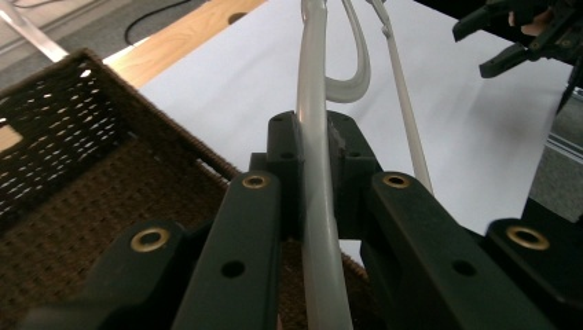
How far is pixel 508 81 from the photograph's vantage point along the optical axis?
1.555 ft

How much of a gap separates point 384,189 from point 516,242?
3.0 cm

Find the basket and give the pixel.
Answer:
[76,158]

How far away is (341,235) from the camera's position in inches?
3.70

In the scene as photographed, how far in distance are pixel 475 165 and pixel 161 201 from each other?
0.388 meters

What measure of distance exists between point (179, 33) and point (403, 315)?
55.2 centimetres

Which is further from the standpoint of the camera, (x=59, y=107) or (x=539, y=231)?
(x=59, y=107)

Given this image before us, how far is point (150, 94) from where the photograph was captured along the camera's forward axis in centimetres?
41.2

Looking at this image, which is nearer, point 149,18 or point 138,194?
point 138,194

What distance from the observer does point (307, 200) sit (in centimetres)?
8.8

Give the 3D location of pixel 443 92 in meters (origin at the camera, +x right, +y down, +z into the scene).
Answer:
(0.233, -0.109, 0.451)

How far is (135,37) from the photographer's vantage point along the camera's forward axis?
143.4 centimetres

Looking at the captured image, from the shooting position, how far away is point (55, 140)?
30.6 cm

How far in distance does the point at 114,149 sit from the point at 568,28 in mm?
497

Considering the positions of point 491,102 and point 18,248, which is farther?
point 491,102

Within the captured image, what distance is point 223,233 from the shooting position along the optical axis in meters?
0.063

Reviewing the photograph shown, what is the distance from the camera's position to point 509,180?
14.82 inches

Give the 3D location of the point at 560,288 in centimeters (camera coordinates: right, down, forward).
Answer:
(4.6, 2.1, 5.1)
